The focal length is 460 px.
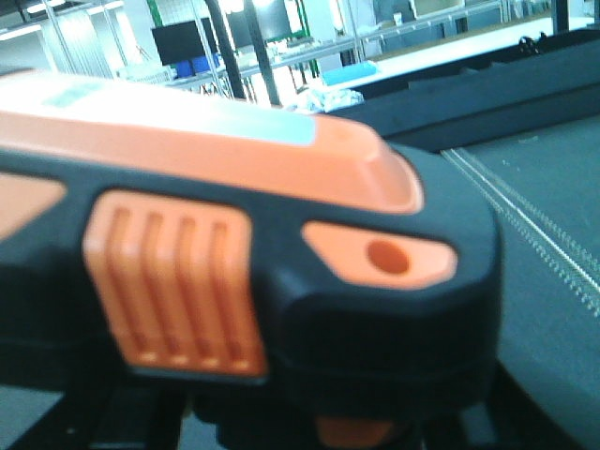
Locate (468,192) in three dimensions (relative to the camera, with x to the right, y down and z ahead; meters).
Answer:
(0.027, -0.003, 0.075)

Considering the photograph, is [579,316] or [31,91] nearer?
[31,91]

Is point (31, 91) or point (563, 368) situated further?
point (563, 368)

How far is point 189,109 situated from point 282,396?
0.050 meters

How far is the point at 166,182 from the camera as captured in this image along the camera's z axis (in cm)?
6.5

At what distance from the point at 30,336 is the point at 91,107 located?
0.036 metres

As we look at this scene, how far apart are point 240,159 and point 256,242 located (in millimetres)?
15

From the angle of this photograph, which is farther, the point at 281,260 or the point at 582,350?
the point at 582,350

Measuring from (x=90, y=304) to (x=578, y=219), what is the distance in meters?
0.417

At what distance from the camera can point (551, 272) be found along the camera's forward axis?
333 mm

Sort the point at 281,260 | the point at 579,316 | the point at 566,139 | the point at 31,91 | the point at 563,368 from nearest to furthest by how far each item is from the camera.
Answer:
1. the point at 281,260
2. the point at 31,91
3. the point at 563,368
4. the point at 579,316
5. the point at 566,139

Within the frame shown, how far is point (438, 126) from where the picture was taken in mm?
623

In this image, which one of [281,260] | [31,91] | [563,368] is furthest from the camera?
[563,368]

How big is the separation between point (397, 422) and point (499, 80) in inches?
24.43

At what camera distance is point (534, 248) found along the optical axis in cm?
36.5

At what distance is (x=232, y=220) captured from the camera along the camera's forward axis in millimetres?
62

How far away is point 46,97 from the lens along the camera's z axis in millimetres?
79

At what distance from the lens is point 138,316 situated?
0.203 ft

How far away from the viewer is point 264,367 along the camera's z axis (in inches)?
2.54

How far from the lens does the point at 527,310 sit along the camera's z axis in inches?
11.93

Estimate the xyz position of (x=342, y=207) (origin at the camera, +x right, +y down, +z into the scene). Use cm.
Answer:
(0.6, -0.1, 6.6)

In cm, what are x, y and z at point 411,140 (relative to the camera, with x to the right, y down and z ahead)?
(15.1, -9.9, 63.1)
